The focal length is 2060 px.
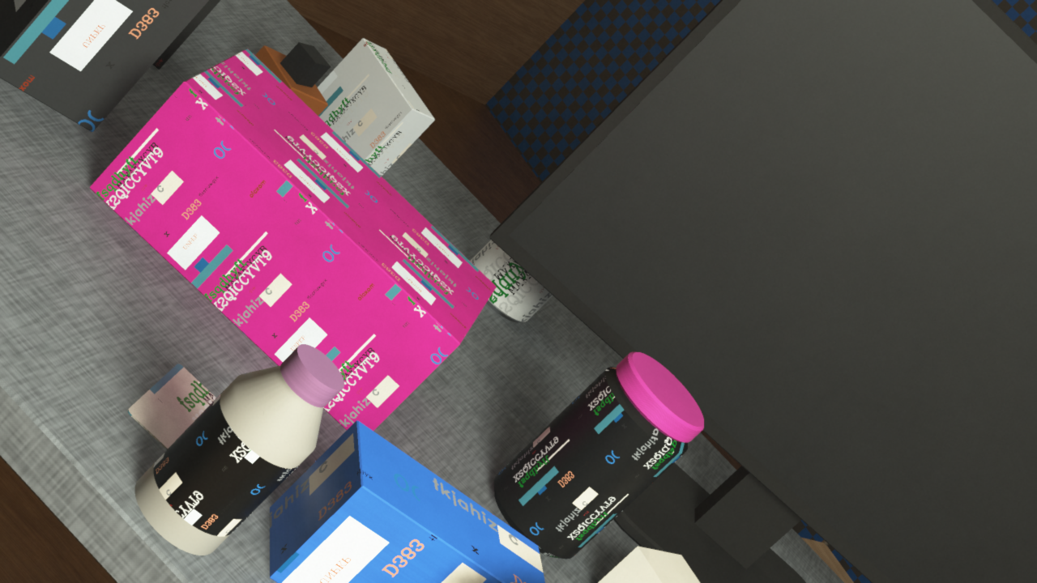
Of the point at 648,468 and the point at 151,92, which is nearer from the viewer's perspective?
the point at 648,468

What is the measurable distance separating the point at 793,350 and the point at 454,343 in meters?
0.36

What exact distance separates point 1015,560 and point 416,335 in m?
0.56

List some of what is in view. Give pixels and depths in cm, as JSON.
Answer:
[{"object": "box", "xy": [295, 236], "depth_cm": 122.6}, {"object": "block", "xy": [305, 65], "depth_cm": 154.6}]

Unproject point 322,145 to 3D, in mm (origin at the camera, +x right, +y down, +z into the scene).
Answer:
(-125, -93, 1305)

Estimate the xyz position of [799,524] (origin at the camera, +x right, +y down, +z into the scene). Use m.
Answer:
(0.618, 0.512, 4.526)

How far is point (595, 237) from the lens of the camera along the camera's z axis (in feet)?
4.85

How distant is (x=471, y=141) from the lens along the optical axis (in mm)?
4931

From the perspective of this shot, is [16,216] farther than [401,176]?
No

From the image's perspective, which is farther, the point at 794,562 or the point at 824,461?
the point at 794,562

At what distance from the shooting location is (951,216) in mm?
1453

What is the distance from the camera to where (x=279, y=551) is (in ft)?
3.50

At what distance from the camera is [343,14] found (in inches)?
186.81

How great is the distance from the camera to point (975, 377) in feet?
4.89

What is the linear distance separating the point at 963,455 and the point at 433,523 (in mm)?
582

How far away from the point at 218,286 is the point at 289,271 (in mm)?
46

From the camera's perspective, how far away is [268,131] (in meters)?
1.25

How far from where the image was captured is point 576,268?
1.49 m
